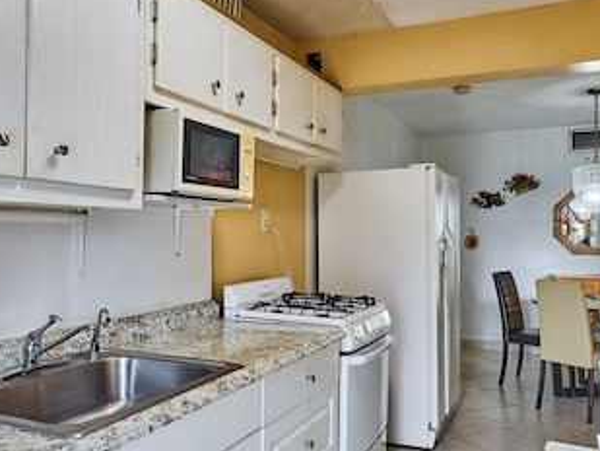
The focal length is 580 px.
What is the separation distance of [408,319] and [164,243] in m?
1.73

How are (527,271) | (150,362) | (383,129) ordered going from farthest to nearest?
(527,271)
(383,129)
(150,362)

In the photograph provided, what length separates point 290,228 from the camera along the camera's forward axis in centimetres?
340

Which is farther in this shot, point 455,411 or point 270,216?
point 455,411

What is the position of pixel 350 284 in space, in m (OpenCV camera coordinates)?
(0.30, 0.36, 3.55)

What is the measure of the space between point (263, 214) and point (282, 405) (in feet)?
4.65

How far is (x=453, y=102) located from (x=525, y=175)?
1.80 meters

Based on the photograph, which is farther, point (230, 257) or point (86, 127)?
point (230, 257)

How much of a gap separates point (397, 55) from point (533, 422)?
2.56 m

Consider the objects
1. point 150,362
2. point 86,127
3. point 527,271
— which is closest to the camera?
point 86,127

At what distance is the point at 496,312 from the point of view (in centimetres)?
642

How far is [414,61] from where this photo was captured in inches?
125

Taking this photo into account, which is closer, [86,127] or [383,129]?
[86,127]

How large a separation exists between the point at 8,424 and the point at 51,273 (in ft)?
2.25

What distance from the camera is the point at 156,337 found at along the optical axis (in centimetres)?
206

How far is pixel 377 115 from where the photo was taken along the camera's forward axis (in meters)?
4.83

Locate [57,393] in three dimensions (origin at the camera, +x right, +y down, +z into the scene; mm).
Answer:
(-680, 469, 1542)

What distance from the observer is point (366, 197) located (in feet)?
11.6

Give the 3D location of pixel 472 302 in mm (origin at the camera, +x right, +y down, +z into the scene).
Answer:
(1869, 847, 6508)

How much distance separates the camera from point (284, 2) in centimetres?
286

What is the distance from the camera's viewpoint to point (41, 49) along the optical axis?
129 centimetres

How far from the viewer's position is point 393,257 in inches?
136

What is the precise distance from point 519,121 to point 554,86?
4.43 feet
